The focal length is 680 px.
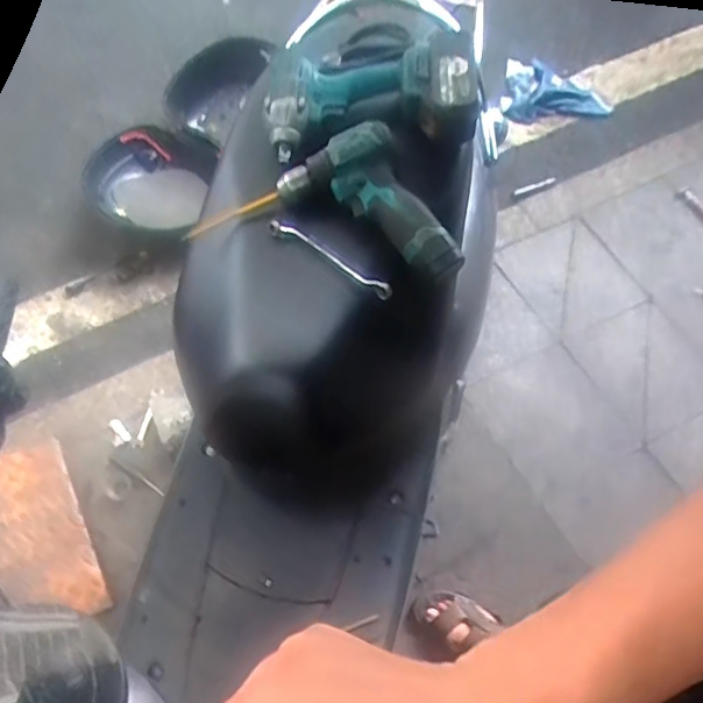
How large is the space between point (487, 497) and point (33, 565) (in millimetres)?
865

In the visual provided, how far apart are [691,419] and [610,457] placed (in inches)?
10.11

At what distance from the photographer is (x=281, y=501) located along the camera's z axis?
988mm

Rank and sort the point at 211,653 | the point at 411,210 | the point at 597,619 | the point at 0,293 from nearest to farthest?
the point at 597,619, the point at 0,293, the point at 411,210, the point at 211,653

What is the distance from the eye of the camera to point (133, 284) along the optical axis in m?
1.64

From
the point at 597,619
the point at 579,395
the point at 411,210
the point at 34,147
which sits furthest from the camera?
the point at 34,147

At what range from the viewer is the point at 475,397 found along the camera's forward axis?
1.47m

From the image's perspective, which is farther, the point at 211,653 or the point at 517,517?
the point at 517,517

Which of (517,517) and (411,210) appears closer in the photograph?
(411,210)

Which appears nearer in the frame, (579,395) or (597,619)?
(597,619)

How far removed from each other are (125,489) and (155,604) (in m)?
0.41

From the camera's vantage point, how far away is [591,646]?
0.25 meters

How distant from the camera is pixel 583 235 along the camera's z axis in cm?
177.2

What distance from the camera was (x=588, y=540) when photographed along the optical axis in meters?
1.35

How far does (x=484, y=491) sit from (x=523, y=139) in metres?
1.10

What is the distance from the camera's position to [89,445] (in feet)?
4.50

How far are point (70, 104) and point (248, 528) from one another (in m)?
1.38

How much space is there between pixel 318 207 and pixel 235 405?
0.774ft

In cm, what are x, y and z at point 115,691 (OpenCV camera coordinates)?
(-13.1, 18.9, 37.8)

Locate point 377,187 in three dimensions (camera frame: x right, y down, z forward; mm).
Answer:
(28, -177, 733)

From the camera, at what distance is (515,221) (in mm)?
1785

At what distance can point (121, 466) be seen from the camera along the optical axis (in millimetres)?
1357

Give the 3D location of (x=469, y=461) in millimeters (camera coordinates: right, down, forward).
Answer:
(240, 224, 1382)
